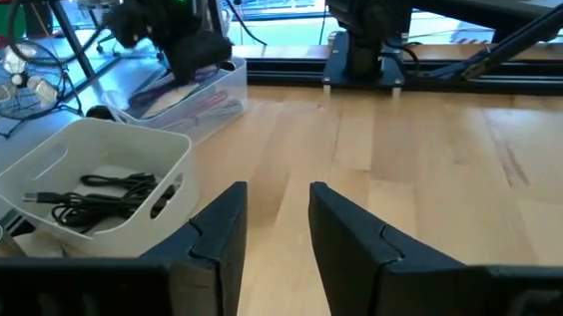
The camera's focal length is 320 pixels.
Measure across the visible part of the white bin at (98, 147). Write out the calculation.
Actual size: about 21.7 cm
Edge pixels: (5, 170), (194, 206)
Apparent size = sqrt((194 - 5)^2 + (206 - 170)^2) = 192 px
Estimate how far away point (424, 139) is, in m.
0.419
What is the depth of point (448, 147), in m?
0.402
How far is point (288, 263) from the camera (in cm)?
31.3
